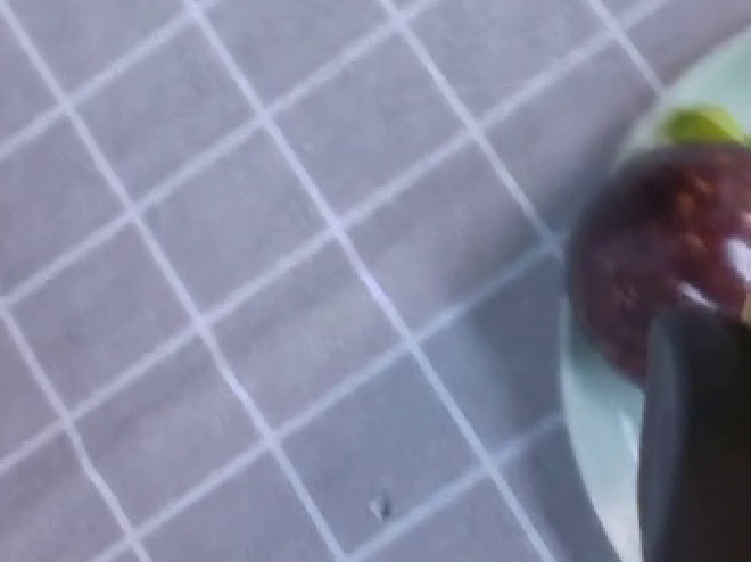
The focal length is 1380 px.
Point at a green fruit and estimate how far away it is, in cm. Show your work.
Pixel: (704, 121)
Opposite edges: (662, 126), (735, 122)
Apparent size = sqrt((735 - 662)**2 + (126 - 122)**2) = 73 px
True size ~ 1.9 cm
Depth = focal length * true size / apparent size = 1380 * 1.9 / 73 = 35.9 cm
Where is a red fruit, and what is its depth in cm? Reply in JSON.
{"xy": [667, 235], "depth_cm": 31.7}
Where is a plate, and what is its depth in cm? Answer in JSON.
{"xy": [749, 76], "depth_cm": 36.9}
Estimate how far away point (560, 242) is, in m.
0.384
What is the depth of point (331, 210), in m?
0.402
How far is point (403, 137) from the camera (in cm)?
40.1
